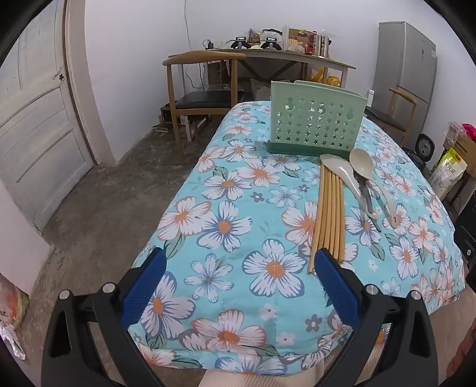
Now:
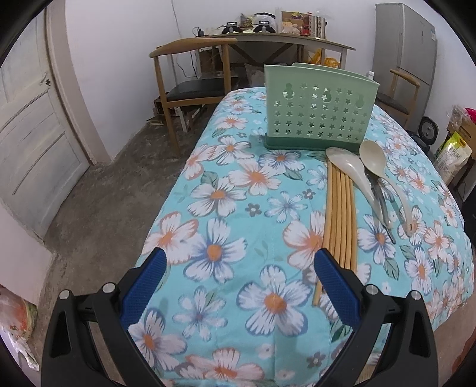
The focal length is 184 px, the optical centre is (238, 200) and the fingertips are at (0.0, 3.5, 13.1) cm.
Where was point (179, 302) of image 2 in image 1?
[191, 266]
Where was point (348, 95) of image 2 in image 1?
[340, 108]
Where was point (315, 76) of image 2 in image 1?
[312, 92]
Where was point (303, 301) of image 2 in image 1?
[300, 269]
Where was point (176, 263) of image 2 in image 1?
[190, 234]
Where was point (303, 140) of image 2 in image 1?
[301, 147]
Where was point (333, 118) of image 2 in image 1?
[326, 128]
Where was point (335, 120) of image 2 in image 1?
[328, 130]
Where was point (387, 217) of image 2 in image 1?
[373, 210]
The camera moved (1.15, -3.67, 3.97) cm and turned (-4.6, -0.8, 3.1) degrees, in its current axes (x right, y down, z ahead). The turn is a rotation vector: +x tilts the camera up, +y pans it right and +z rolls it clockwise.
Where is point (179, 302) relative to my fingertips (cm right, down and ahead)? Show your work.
In image 1: (191, 266)
Lens distortion: too large to triangulate
Estimated depth ~ 14.3 cm
Right of the camera ~ -5.4 cm
Down from the camera ~ 9.4 cm
Offset = (right, down, depth) - fingertips = (-5.4, 9.4, 14.3) - (0.0, 3.5, 13.1) = (-5.4, 5.9, 1.2) cm
Between the fingers? no
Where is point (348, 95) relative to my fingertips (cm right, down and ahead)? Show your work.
In image 1: (340, 108)
Lens distortion: too large to triangulate
Estimated depth ~ 20.5 cm
Right of the camera ~ 16.7 cm
Down from the camera ~ -15.9 cm
Offset = (right, down, depth) - fingertips = (16.7, -15.9, 20.5) - (0.0, 3.5, 13.1) = (16.7, -19.4, 7.4) cm
Between the fingers? no
